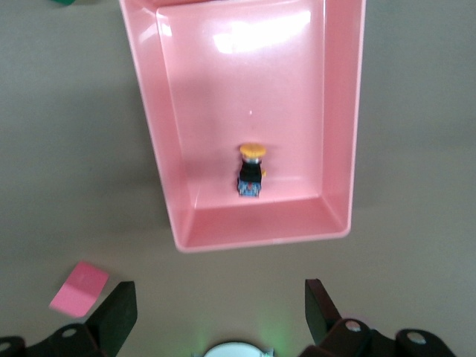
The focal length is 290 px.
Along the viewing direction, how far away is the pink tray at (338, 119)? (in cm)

37.7

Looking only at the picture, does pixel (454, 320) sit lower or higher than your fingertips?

lower

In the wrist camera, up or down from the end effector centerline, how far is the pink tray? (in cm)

11.3 up

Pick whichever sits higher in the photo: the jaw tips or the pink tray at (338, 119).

the pink tray at (338, 119)

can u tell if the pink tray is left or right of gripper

right

